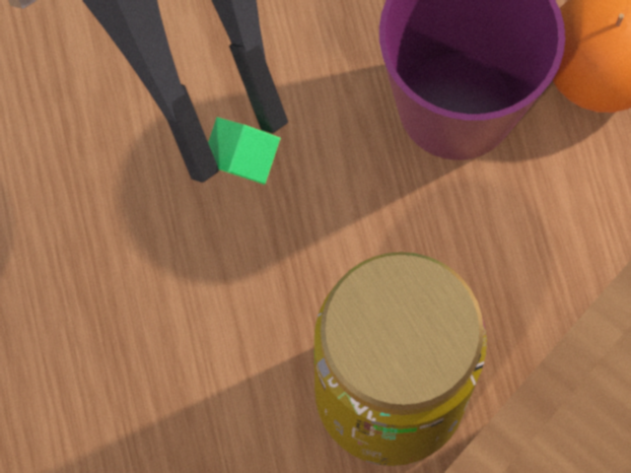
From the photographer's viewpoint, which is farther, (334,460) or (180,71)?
(180,71)

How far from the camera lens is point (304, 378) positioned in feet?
2.750

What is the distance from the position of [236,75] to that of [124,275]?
12.1 cm

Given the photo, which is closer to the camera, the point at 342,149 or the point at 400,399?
the point at 400,399

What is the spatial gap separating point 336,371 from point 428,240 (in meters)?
0.167

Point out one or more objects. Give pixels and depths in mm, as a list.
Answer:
- block (243, 150): 650 mm

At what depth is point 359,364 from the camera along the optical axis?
70.8 cm

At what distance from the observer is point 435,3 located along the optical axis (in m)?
0.838

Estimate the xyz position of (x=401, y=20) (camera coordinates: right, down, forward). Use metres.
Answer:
(0.042, -0.105, 0.825)

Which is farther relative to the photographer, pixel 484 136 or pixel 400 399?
pixel 484 136

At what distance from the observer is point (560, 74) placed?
0.845m

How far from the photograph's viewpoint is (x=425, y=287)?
71.8cm

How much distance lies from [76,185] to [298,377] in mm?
151

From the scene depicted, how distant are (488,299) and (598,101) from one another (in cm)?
11.2

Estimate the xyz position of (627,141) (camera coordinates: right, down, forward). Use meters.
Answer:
(0.160, -0.049, 0.874)

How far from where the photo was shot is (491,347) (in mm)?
843

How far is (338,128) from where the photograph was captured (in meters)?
0.877

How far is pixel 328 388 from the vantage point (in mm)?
728
